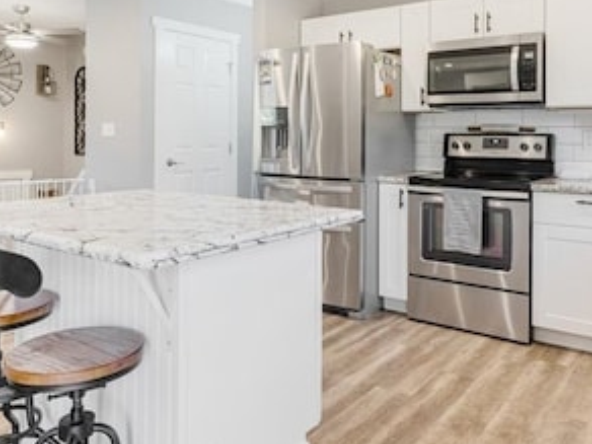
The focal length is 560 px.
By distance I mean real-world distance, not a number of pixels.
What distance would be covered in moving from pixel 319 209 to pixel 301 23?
107 inches

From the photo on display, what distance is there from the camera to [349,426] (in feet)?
8.00

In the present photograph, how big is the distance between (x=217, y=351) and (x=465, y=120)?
111 inches

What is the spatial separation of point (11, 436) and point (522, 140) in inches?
120

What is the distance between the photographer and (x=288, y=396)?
2034 mm

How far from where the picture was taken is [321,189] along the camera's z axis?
12.4 feet

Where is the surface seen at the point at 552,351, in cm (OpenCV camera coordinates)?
(144, 71, 317)

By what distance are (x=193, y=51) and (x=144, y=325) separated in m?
3.78

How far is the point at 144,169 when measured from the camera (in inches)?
185

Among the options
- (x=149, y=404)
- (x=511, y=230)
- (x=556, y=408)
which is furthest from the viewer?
(x=511, y=230)

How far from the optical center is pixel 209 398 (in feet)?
5.72

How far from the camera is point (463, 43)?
3.44m

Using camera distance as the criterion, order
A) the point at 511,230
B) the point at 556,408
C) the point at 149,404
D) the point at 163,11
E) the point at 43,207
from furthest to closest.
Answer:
1. the point at 163,11
2. the point at 511,230
3. the point at 556,408
4. the point at 43,207
5. the point at 149,404

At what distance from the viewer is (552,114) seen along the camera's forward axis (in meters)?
3.51

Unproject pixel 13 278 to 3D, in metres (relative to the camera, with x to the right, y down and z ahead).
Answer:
(-0.66, 0.12, 1.42)

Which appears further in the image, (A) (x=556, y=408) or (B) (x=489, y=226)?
(B) (x=489, y=226)

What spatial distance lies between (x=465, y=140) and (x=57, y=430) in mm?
2881

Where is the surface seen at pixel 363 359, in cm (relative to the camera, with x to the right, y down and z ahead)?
(38, 71, 312)

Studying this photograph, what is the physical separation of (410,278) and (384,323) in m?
0.33

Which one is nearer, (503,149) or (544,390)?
(544,390)

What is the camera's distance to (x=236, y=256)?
5.77 feet

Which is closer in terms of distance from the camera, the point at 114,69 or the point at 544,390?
the point at 544,390

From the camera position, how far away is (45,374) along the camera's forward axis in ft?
4.94
